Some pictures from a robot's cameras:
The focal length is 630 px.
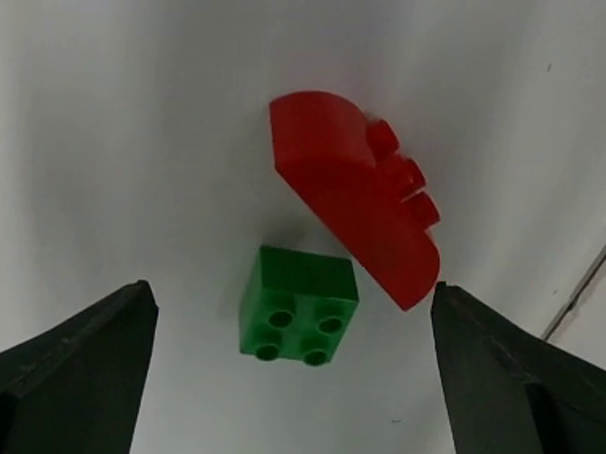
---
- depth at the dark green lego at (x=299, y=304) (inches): 7.6
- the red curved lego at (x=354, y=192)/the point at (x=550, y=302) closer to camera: red curved lego at (x=354, y=192)
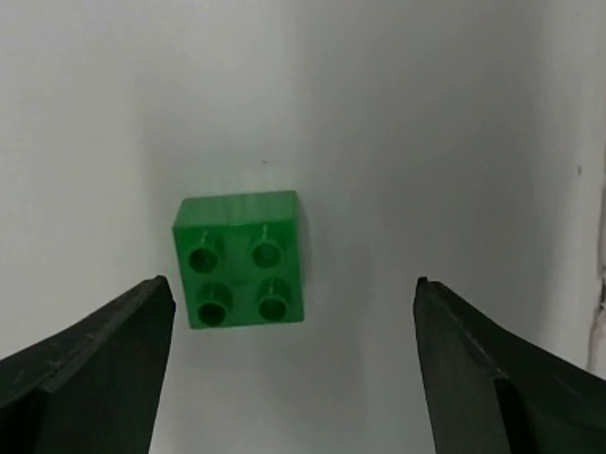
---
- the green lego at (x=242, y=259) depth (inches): 6.4
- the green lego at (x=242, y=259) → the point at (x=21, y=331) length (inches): 3.2
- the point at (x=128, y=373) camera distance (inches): 4.7
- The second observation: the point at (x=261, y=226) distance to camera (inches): 6.3
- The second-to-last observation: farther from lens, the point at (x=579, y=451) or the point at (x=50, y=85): point at (x=50, y=85)
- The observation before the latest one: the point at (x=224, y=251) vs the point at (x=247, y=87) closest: point at (x=247, y=87)
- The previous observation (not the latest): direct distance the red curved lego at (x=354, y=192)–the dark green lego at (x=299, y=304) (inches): 2.1
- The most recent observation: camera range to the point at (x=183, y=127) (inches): 6.5
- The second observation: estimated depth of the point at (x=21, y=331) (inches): 7.6
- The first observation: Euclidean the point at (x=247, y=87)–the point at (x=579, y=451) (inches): 4.9
